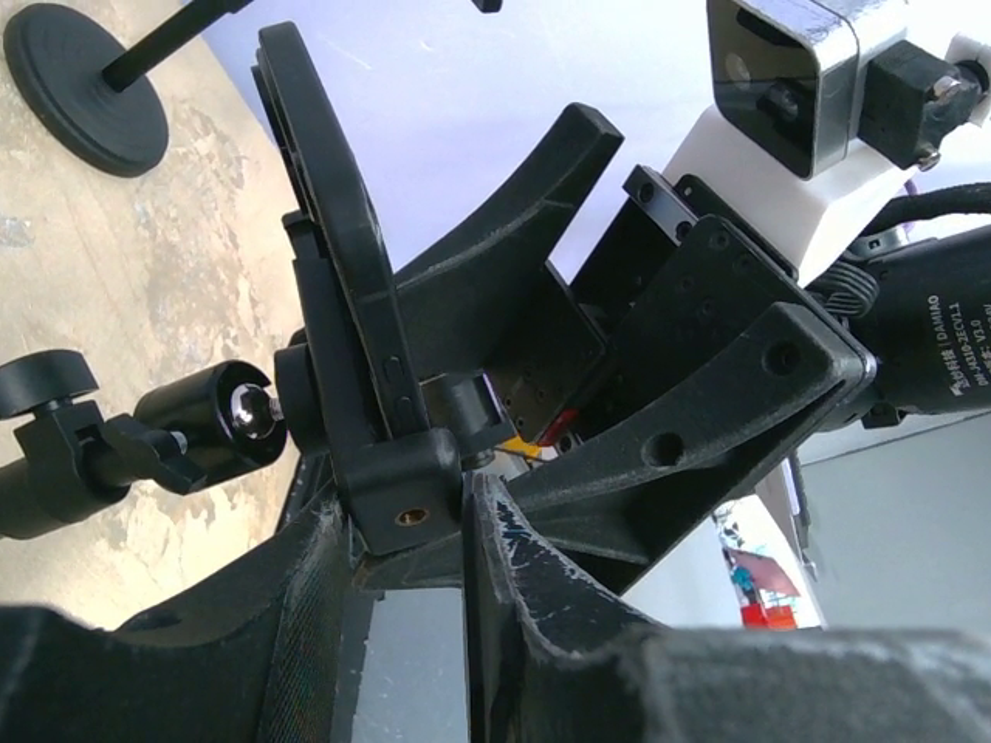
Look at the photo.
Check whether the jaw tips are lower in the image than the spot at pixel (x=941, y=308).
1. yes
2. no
1
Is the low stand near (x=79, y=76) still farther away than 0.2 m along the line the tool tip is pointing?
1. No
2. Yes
2
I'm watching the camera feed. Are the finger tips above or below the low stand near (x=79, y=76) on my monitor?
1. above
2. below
2
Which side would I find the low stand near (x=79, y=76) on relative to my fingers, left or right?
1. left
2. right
1
